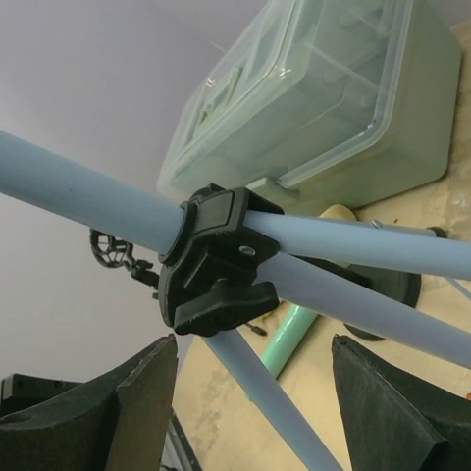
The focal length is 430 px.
aligned with the black clamp knob seen at (211, 298) within 1 cm?
(A) Yes
(B) No
Answer: B
